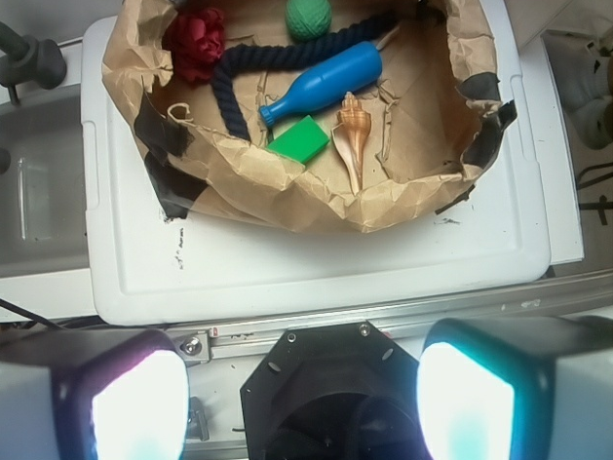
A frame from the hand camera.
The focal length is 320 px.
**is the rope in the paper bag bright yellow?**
no, it's dark navy

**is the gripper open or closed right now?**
it's open, with a wide gap between the two fingers.

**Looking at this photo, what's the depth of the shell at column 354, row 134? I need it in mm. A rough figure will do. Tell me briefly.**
Around 267 mm.

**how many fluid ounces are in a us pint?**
there are 16 fluid ounces in a us pint.

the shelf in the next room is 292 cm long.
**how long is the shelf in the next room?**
it's 292 cm long.

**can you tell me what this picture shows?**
a gripper is over a white plastic lid with a torn brown paper bag on it, holding a blue bottle, a shell, a green block, a dark rope, a green ball and a red flower-like thing.

